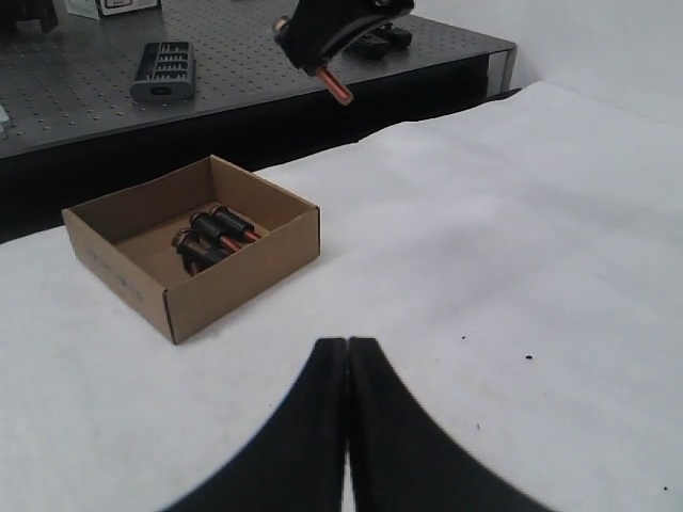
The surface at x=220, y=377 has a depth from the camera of 344 millimetres.
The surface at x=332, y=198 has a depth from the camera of 540 millimetres.
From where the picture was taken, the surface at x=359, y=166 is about 602 millimetres away.
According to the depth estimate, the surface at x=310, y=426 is 80 millimetres from the camera.
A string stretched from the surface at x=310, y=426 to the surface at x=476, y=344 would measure 314 millimetres.
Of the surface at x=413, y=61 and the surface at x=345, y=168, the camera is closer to the surface at x=345, y=168.
